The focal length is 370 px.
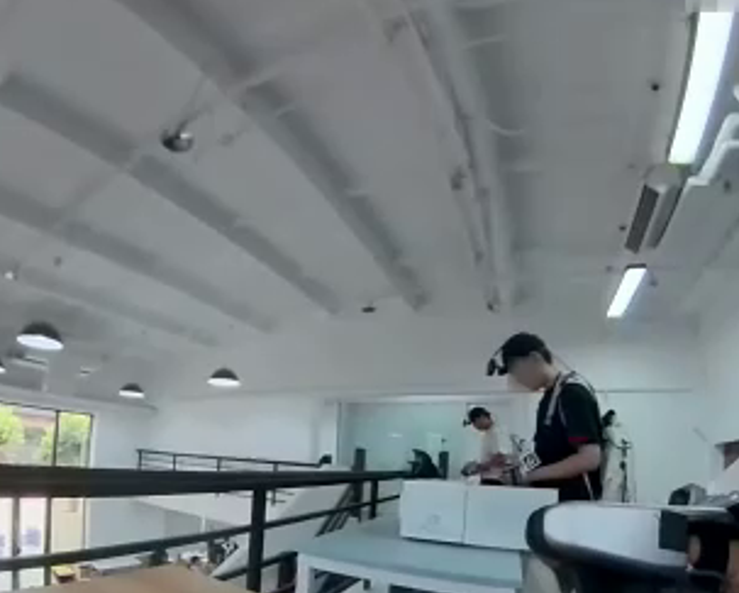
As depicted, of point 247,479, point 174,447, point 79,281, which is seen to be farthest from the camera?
point 174,447

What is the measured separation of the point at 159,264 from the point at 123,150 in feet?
7.239

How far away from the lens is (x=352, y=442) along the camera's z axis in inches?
251.98

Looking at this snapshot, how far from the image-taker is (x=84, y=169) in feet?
10.572

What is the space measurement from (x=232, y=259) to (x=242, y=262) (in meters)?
0.146

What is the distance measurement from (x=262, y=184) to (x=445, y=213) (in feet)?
6.461

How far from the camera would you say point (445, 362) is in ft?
20.024

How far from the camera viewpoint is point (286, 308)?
6.791 m

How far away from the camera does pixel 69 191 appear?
3.447m

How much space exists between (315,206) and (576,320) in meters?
4.147

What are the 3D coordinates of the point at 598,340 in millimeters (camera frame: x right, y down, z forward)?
(3442, 478, 5384)

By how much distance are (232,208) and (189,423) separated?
4.878m

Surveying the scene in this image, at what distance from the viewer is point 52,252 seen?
4.096 metres

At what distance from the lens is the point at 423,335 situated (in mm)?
6361

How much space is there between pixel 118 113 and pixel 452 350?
5.390 metres

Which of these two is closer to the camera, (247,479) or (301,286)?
(247,479)

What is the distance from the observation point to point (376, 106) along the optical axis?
3.030m

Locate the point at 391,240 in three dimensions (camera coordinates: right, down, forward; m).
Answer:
(0.276, -0.703, 4.874)

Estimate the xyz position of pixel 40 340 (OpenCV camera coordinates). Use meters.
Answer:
(-3.537, 0.235, 3.119)

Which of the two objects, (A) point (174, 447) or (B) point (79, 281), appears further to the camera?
(A) point (174, 447)

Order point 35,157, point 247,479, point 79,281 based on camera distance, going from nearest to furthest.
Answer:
point 247,479 < point 35,157 < point 79,281

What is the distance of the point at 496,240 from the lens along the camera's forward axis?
4.156 metres

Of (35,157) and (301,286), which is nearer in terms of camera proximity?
(35,157)
